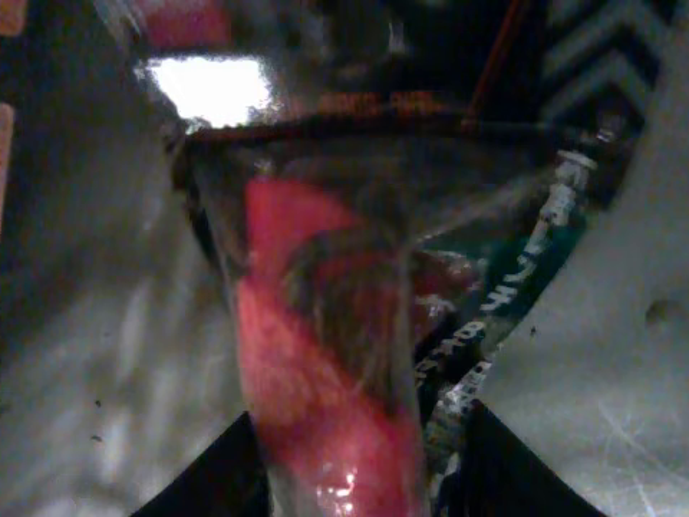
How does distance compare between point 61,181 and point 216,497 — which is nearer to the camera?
point 216,497

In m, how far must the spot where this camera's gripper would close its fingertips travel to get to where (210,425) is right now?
0.040

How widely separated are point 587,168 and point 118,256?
8.9 centimetres

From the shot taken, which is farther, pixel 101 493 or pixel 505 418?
pixel 101 493

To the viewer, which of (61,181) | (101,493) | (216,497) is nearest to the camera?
(216,497)

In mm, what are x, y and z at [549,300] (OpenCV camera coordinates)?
(39, 8, 87)

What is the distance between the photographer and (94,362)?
0.105m

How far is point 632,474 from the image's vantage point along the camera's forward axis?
0.094m

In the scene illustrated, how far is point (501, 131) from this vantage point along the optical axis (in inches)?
3.05

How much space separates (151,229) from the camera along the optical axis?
0.306ft

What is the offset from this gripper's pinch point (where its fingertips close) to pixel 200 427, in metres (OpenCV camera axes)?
(-0.039, 0.006, 0.017)

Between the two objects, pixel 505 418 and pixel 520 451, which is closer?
pixel 520 451

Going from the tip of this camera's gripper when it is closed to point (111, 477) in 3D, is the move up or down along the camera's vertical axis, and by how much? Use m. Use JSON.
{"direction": "down", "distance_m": 0.022}

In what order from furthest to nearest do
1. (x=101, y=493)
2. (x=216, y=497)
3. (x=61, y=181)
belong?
(x=101, y=493)
(x=61, y=181)
(x=216, y=497)

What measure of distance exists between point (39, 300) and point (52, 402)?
0.028 meters

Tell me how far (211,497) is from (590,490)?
8.2 cm

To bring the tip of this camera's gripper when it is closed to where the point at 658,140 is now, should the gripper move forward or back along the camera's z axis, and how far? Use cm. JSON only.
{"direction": "back", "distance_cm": 2.0}

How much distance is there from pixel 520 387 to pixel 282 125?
0.227 feet

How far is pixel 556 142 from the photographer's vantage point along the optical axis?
77 mm

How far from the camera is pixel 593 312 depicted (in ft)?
0.282

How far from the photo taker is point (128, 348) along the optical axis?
0.345 feet

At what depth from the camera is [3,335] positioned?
9.3 cm

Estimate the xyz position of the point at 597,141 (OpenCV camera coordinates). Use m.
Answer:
(0.043, -0.020, 0.076)

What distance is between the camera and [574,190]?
0.258ft

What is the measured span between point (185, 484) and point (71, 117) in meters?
0.061

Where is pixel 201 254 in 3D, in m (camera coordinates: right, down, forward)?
(-0.029, -0.001, 0.096)

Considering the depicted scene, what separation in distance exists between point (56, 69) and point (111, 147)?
0.047 ft
